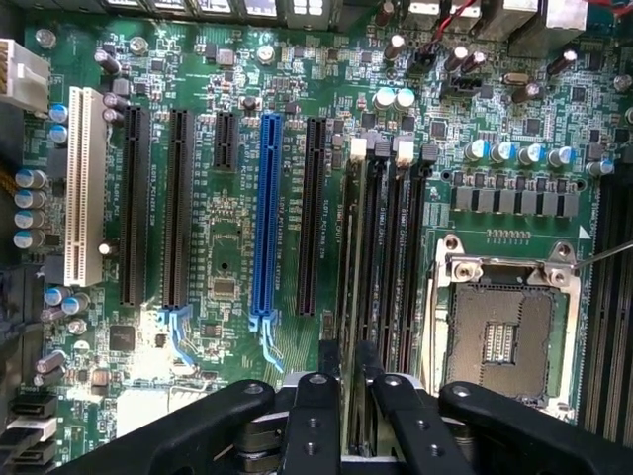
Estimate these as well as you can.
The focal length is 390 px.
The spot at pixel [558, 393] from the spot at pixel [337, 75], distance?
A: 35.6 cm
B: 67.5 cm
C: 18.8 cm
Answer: C: 18.8 cm
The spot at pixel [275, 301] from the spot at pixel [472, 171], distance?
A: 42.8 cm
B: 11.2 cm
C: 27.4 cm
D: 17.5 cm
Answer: B: 11.2 cm
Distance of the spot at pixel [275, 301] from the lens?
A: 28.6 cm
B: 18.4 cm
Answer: B: 18.4 cm
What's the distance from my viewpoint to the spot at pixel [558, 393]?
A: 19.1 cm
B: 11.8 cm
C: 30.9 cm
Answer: A: 19.1 cm
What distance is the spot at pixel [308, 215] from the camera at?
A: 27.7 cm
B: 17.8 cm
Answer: B: 17.8 cm
